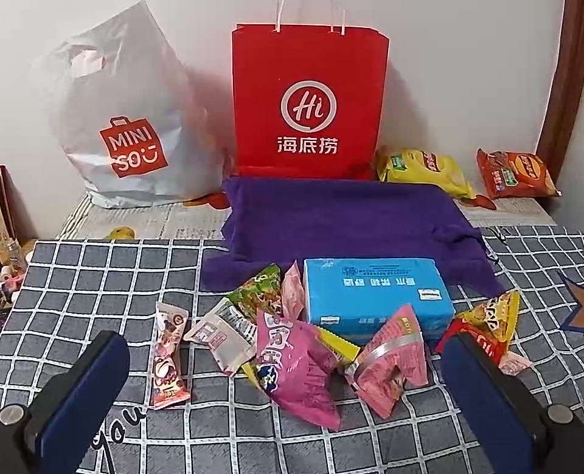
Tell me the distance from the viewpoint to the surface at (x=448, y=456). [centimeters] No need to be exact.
28 cm
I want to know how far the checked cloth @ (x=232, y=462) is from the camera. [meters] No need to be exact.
0.27 m
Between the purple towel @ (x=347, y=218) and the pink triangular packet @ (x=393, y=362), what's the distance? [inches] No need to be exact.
12 in
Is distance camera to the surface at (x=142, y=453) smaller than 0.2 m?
No
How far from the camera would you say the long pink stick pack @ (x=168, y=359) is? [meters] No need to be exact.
0.34 m
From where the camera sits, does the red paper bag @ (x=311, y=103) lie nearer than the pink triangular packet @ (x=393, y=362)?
No
